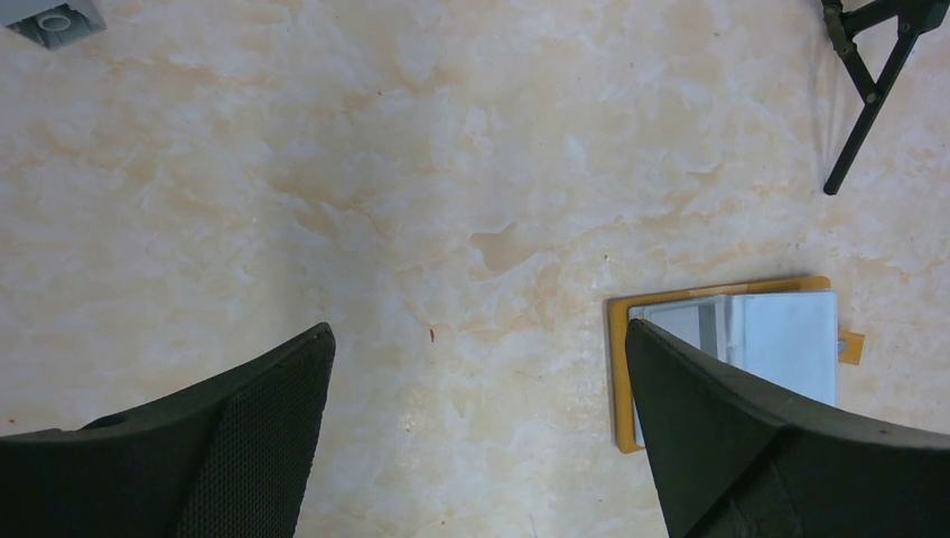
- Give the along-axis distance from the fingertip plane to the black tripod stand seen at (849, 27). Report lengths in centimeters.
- 23.8 cm
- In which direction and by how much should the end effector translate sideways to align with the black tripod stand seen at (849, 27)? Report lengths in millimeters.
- 237 mm right
